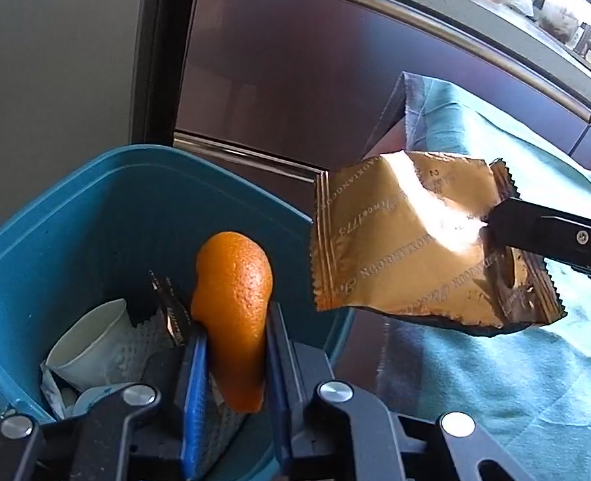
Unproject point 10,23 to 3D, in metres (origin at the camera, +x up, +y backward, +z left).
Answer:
(0.293, -0.381, 0.376)

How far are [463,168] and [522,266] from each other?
4.7 cm

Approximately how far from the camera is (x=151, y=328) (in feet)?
1.032

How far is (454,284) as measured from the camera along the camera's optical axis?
0.435ft

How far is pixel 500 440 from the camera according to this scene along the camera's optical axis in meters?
0.136

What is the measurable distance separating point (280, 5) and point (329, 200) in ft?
1.474

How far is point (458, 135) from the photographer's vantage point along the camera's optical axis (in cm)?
29.2

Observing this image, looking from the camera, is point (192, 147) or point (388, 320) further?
point (192, 147)

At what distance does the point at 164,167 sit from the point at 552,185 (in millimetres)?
333

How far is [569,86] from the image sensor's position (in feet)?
1.750

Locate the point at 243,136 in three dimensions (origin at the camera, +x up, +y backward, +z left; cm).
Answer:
(17.2, -64.6, 8.4)

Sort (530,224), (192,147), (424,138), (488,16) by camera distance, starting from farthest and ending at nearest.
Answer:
(192,147) → (488,16) → (424,138) → (530,224)

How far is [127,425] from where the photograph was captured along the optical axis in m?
0.068

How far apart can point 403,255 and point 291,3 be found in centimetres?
47.5

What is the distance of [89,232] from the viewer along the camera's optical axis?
9.99 inches

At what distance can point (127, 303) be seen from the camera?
1.079 feet

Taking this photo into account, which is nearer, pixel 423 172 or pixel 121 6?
pixel 423 172
